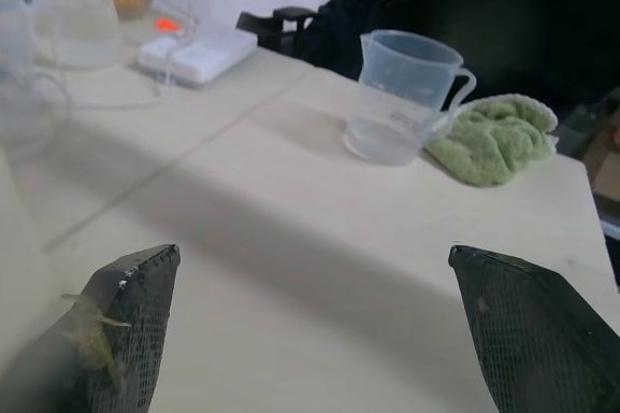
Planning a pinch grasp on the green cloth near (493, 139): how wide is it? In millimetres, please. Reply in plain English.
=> Around 130 millimeters, I'd say.
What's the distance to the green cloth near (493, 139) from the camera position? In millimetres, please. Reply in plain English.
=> I'd say 438 millimeters.
